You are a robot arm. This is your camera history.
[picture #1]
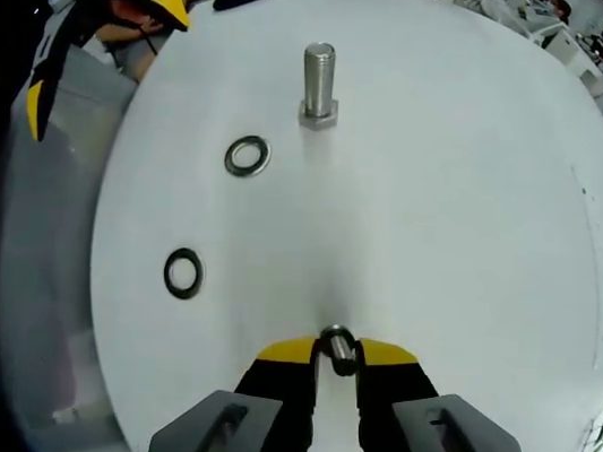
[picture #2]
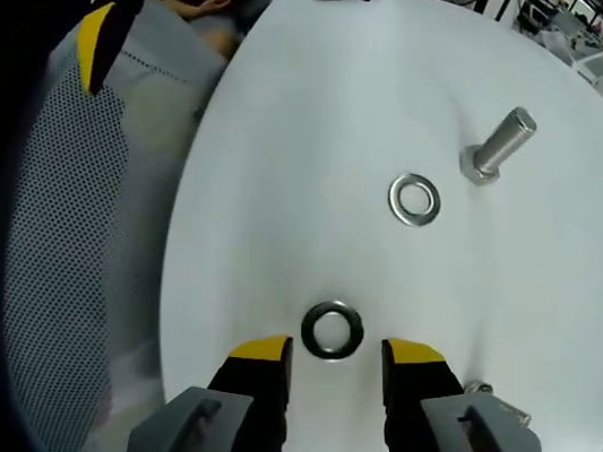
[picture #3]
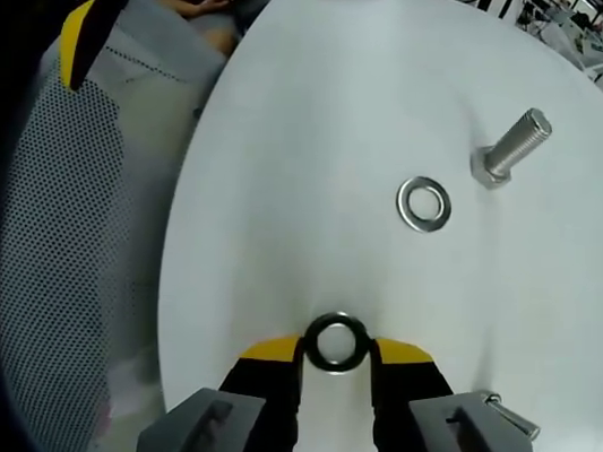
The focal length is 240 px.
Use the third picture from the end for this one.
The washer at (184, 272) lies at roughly 15.3 centimeters from the camera.
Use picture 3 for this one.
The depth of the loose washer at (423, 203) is 13.1 centimeters.
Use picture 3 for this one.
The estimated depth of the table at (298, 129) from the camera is 15.7 centimeters.
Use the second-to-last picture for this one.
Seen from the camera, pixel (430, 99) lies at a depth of 16.3 centimeters.
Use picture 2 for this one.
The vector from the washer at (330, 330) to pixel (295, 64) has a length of 22.4 centimeters.
